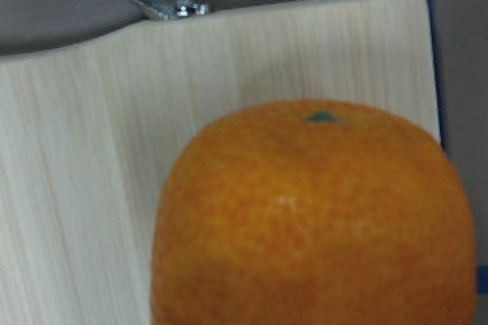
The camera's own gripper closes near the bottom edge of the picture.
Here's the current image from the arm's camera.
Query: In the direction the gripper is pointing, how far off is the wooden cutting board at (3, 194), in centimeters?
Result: 2.5 centimeters
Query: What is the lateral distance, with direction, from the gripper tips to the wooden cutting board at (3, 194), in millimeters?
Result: left by 100 millimeters
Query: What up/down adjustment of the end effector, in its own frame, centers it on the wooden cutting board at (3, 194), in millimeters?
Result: up by 24 millimeters
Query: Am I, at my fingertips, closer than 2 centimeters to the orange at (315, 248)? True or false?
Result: false
